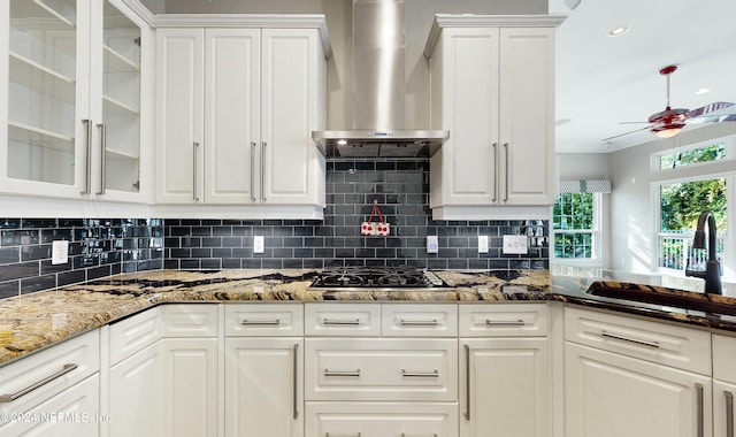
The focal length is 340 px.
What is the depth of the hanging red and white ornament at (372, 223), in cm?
227.0
